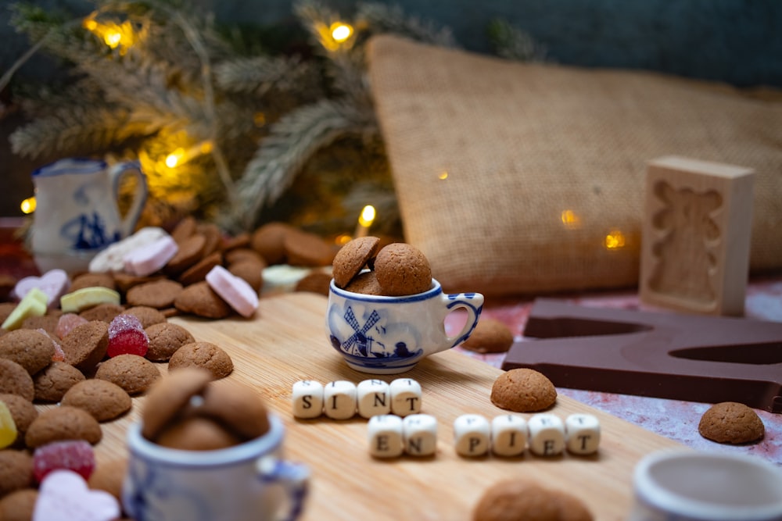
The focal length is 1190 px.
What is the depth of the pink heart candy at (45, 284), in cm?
47.8
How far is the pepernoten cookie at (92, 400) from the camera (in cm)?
36.8
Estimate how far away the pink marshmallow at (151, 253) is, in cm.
48.3
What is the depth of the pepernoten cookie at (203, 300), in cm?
46.4
